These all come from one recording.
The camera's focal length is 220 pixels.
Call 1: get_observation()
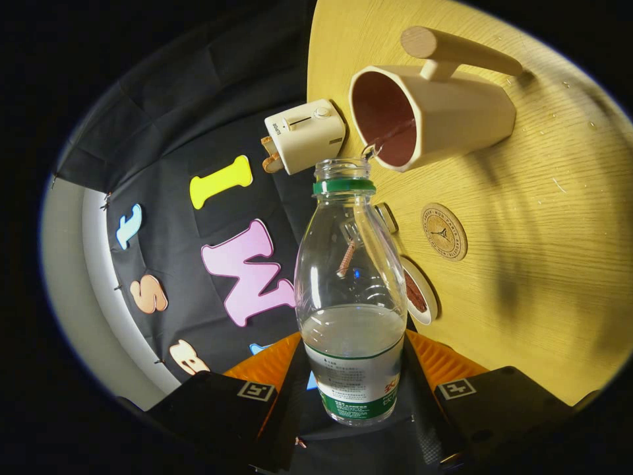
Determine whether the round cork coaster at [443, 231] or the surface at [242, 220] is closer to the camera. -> the round cork coaster at [443, 231]
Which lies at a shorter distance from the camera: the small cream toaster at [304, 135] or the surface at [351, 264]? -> the surface at [351, 264]
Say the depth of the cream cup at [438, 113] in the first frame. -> 79 millimeters
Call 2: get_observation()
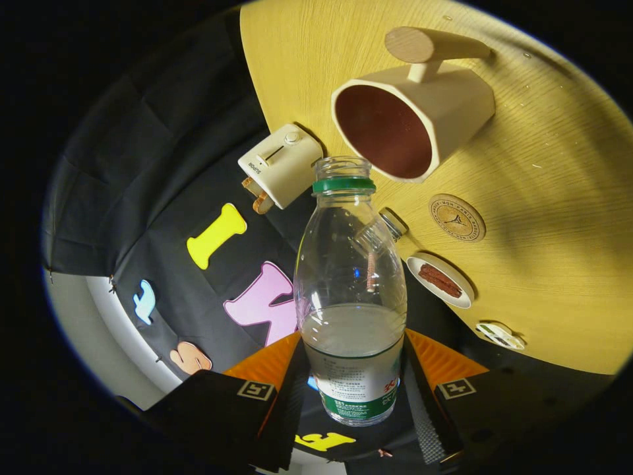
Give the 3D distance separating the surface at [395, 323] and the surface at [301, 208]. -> 665 millimeters
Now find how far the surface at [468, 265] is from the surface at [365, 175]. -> 343 millimeters
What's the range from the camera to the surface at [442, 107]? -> 76 millimeters
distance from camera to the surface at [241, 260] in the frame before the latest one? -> 714 millimeters
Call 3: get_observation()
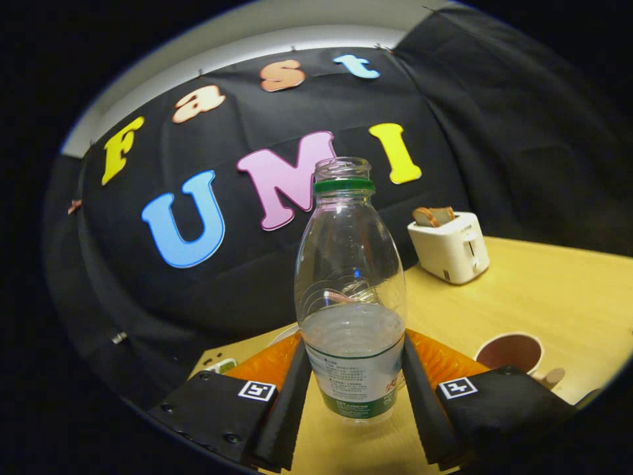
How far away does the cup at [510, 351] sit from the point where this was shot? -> 130 millimeters
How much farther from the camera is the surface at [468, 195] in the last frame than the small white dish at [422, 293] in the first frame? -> 470 millimeters
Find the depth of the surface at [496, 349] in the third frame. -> 140 millimeters
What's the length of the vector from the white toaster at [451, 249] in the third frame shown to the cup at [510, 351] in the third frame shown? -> 305 millimeters
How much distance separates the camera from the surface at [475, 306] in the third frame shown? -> 320 millimeters
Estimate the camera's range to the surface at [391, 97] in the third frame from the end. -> 127 millimeters
